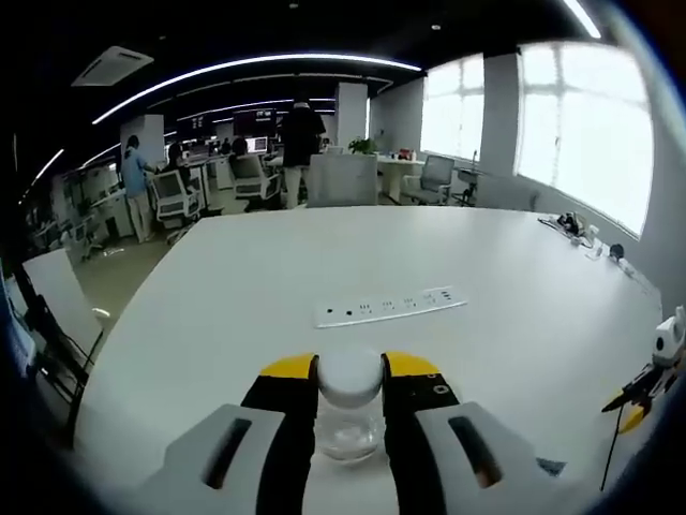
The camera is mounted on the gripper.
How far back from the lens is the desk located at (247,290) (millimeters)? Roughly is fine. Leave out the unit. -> 414
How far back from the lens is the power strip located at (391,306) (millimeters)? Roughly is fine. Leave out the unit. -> 391
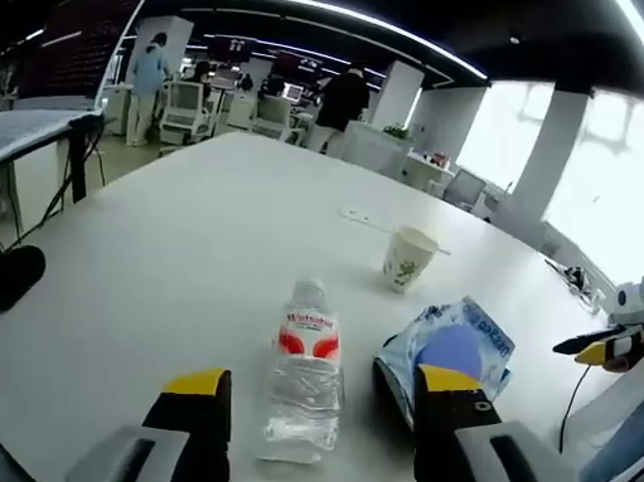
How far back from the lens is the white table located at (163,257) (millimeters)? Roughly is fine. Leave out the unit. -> 281
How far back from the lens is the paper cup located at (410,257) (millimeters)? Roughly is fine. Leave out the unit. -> 343
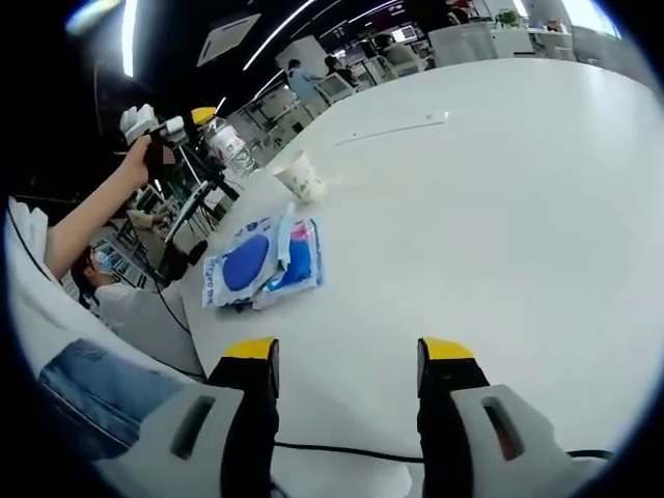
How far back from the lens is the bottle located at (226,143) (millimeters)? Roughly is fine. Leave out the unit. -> 321
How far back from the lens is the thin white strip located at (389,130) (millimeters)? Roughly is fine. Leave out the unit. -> 413
